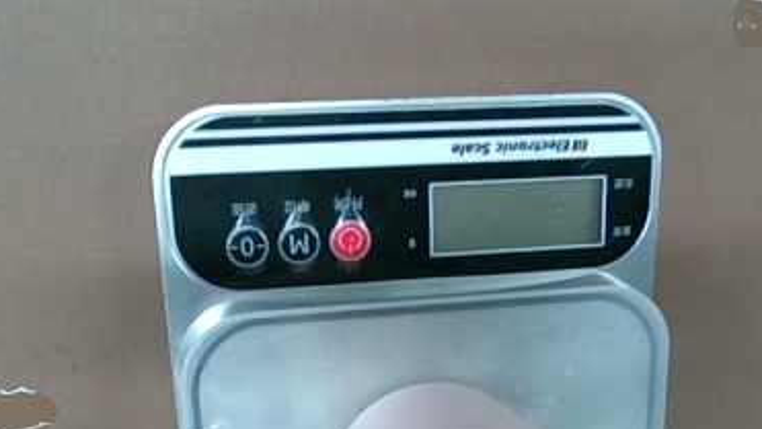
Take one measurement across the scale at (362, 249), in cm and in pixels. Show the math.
Physical size ≈ 14.4 cm
Opposite edges: (175, 381), (663, 331)
Apparent size = sqrt((663 - 175)^2 + (381 - 331)^2) = 491 px
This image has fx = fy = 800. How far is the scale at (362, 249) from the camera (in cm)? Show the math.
Depth = focal length * physical size / apparent size = 800 * 14.4 / 491 = 23.5 cm
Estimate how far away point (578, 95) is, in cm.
23.3
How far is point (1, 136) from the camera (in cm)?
22.6
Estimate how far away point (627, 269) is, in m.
0.25
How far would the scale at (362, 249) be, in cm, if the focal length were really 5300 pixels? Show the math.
Depth = focal length * physical size / apparent size = 5300 * 14.4 / 491 = 155.4 cm
